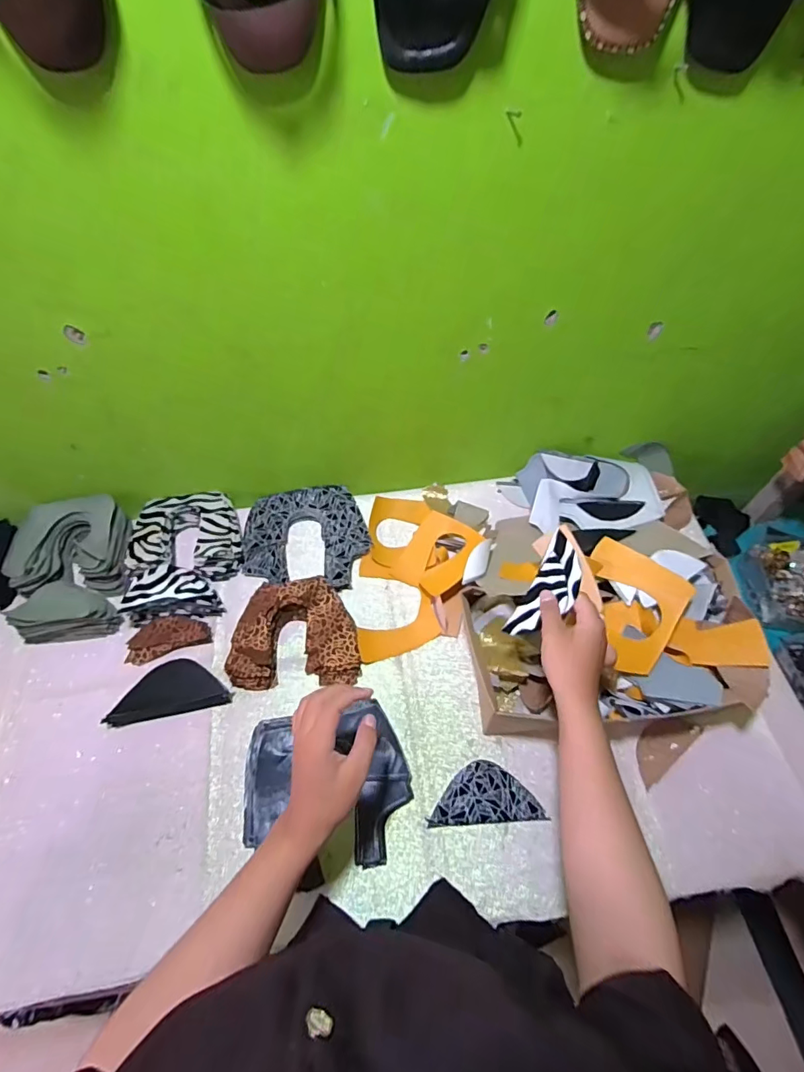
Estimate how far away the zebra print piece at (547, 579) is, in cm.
52.8
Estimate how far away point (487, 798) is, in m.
0.592
